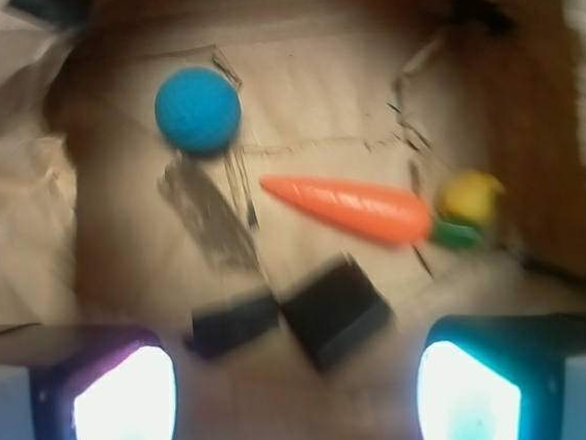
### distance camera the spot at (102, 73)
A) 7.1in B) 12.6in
A)

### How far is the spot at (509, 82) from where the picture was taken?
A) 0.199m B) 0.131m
A)

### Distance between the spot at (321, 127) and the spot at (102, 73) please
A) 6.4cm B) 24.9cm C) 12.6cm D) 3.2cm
C)

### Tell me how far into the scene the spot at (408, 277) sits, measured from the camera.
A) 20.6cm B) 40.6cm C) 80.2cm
A)

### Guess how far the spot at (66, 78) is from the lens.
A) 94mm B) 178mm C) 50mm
B)

